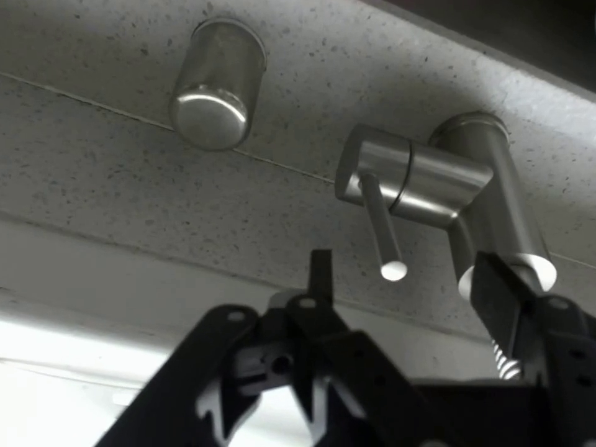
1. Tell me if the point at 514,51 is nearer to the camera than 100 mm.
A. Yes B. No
B
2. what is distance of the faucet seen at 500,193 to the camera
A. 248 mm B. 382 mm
A
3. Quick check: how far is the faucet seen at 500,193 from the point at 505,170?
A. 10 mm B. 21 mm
B
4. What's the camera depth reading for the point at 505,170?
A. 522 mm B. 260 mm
B
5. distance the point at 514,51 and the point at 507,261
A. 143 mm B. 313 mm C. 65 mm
A
